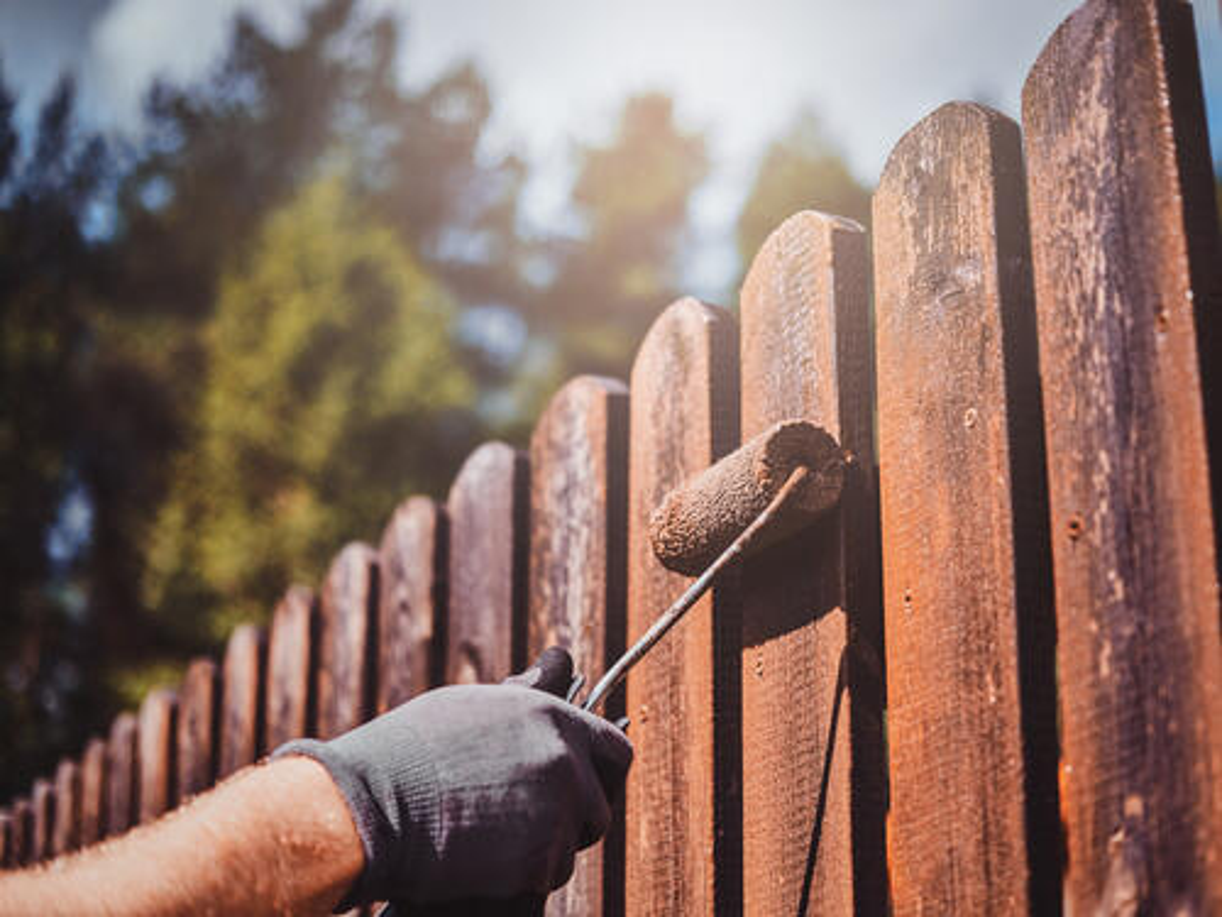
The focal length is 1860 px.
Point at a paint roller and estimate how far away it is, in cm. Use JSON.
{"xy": [736, 517], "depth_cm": 101.9}
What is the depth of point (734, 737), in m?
1.074
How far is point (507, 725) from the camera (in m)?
0.943
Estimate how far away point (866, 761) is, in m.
0.984
